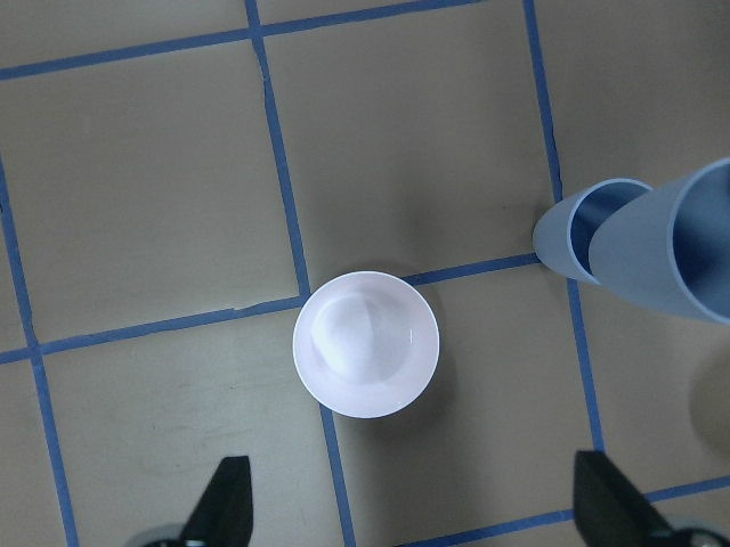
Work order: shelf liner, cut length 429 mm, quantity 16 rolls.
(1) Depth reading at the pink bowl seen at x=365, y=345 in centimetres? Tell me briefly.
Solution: Estimated at 47.2 cm.
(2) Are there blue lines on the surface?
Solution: Yes, blue lines form a grid across the surface.
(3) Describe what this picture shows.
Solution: A wrist or gripper camera looks down on a surface marked with a grid of blue lines, with a pale round dish near the middle, two blue cups at the right, and dark gripper fingers at the bottom edge.
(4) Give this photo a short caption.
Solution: Pale dish and blue cups on a grid
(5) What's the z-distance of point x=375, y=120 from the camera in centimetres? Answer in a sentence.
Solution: Point x=375, y=120 sits about 46.7 cm away.
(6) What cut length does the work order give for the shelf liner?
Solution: The work order gives a cut length of 429 mm.
